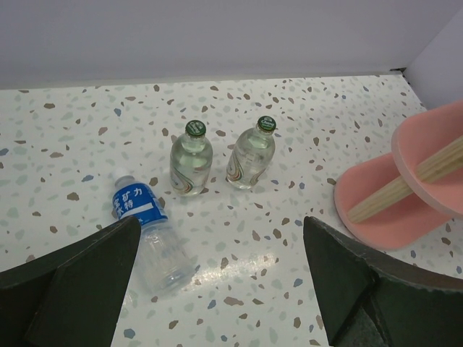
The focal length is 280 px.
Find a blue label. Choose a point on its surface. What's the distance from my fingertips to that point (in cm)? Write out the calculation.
Where the fingertips would meet: pixel (220, 222), depth ≈ 14.8 cm
Blue label: pixel (135, 199), depth ≈ 41.8 cm
Ahead = object depth - fingertip depth = 41.8 - 14.8 = 27.0 cm
Right of the fingertips ≈ -14.1 cm
Down from the fingertips ≈ 1.0 cm
Straight-line distance = √(ahead² + right² + down²) = √(27.0² + (-14.1)² + 1.0²) = 30.5 cm
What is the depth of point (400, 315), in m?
0.06
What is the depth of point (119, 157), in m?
0.51
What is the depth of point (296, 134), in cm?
63.4
